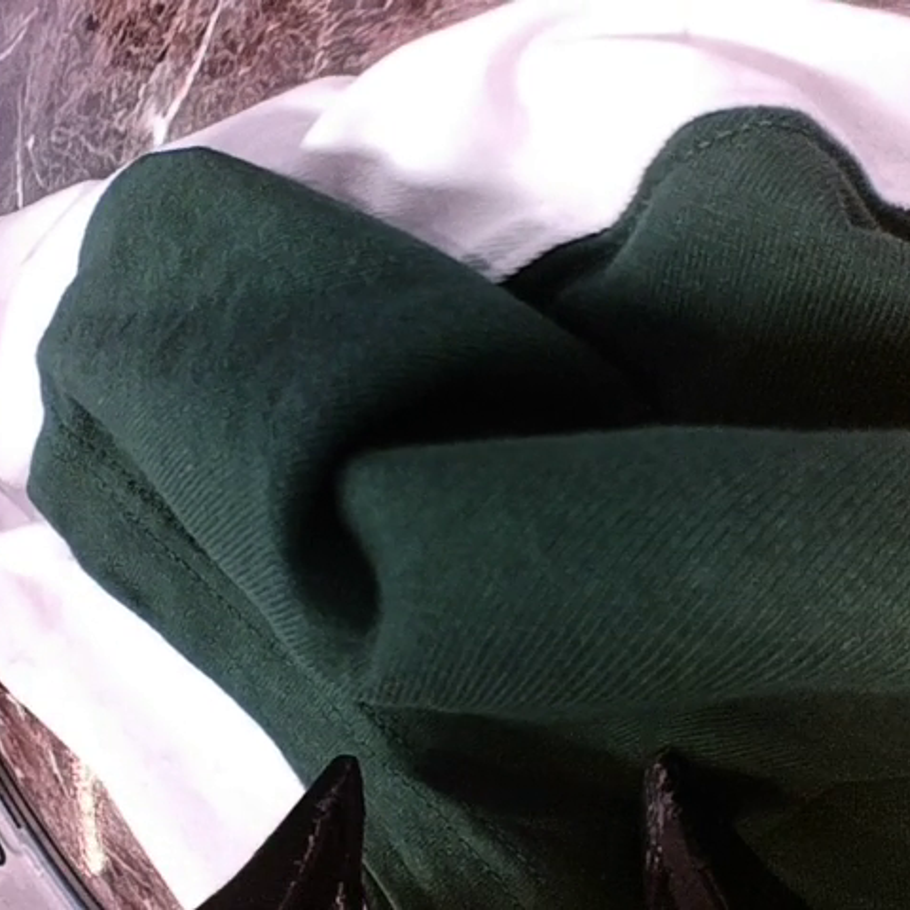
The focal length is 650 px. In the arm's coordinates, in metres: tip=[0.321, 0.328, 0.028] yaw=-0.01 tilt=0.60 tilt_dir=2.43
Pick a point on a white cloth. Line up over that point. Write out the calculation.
White cloth: at (503, 137)
Spot straight below the gripper: (502, 786)
Gap right in the picture ≈ -0.001 m
Gap up in the picture ≈ 0.101 m
Picture right, in the arm's axes = (cos(yaw), sin(yaw)) = (cos(-0.01), sin(-0.01)) = (1.000, -0.010)
Picture up, in the arm's axes = (-sin(yaw), cos(yaw)) = (0.010, 1.000)
Move = gap right × picture right + gap up × picture up = -0.001 × (1.000, -0.010) + 0.101 × (0.010, 1.000) = (0.000, 0.101) m
New position = tip + move = (0.321, 0.328) + (0.000, 0.101) = (0.321, 0.429) m
Length of the move = √(0.000² + 0.101²) = 0.101 m
Lined up before moving (within 0.02 m)? 0.101 ≥ 0.02, so no
